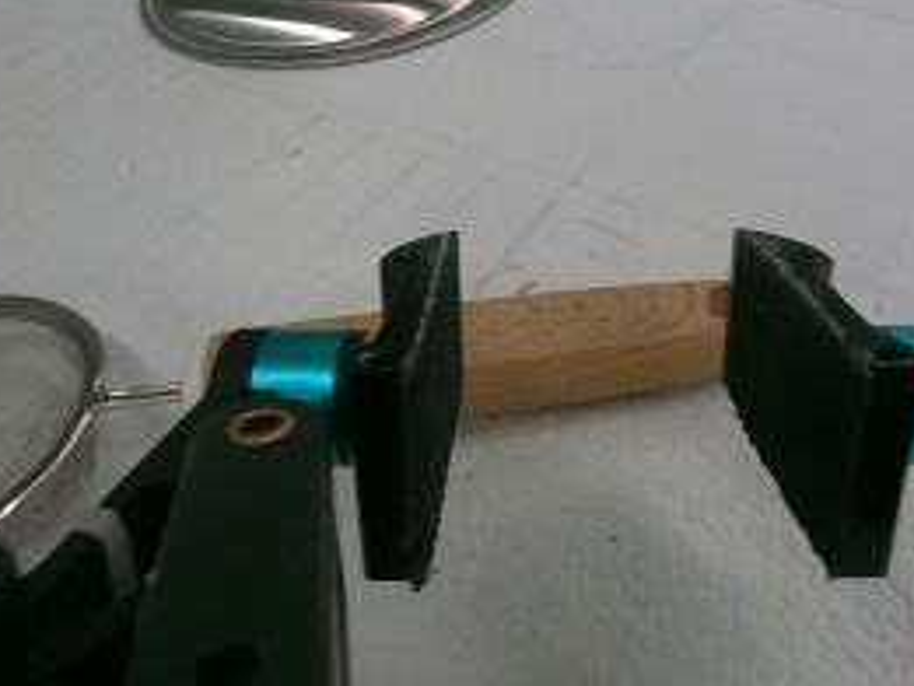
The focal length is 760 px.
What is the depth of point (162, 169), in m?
0.205
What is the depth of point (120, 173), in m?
0.205
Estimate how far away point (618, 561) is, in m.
0.121
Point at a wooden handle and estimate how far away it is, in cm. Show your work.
Location: (562, 348)
Opposite edges: (588, 292), (600, 396)
Span in the image = √((600 - 588)² + (396 - 292)²) = 105 px
True span ≈ 1.9 cm
Depth = focal length · true span / span in the image = 760 · 1.9 / 105 = 13.8 cm
